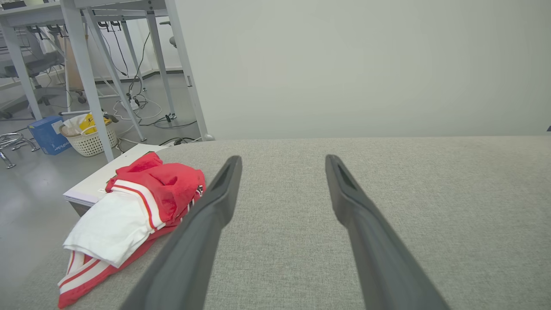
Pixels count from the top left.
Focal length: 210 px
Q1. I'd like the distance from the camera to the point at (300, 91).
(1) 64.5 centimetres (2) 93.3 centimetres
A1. 1

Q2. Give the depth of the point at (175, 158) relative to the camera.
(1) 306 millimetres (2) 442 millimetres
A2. 2

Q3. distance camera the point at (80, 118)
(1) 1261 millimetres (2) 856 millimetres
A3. 1

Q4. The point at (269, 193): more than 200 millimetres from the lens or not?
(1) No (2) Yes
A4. 2

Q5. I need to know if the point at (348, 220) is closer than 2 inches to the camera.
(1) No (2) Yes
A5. 1

